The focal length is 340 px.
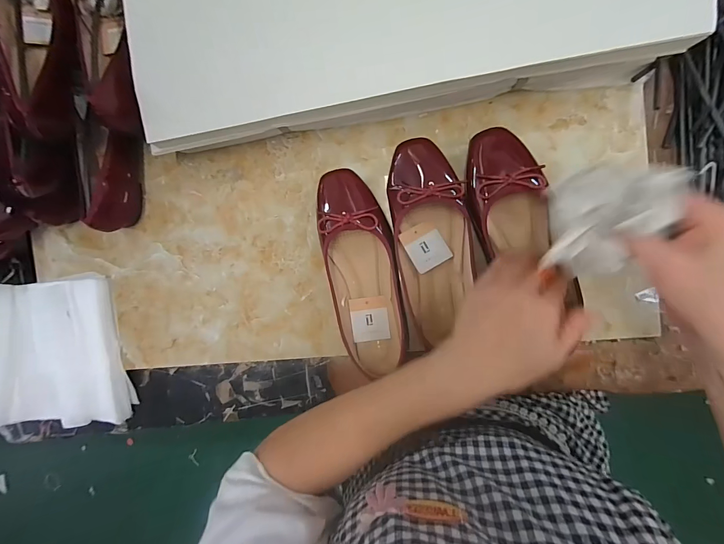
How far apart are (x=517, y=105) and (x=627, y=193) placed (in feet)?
0.608

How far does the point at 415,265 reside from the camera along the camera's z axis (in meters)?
0.384

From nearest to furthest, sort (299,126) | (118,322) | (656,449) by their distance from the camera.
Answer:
(299,126) < (118,322) < (656,449)

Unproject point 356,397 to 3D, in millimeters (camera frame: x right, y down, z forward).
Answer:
(-5, 122, 327)

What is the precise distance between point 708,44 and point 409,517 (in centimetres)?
51.2

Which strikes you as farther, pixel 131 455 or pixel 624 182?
pixel 131 455

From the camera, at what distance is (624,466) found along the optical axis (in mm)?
762

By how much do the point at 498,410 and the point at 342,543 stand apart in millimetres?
239

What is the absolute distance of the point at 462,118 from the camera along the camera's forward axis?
0.385 metres

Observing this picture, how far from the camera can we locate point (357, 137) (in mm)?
406

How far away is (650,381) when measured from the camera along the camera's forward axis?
1.258 ft

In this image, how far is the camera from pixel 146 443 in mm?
1439

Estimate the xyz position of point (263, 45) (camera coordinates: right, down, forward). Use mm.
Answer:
(-122, -279, 415)

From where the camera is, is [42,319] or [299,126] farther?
[42,319]

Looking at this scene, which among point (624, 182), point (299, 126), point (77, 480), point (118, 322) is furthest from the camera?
point (77, 480)

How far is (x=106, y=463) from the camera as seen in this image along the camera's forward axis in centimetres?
143.9

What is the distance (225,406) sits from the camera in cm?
46.7

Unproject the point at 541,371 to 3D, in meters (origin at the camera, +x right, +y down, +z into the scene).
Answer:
(0.147, 0.081, 0.275)

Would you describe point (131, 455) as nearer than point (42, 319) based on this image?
No

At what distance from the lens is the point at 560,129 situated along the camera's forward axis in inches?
14.69

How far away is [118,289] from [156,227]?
0.335 feet

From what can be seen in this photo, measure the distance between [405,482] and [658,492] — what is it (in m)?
0.814

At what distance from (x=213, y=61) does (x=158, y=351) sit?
1.230 feet
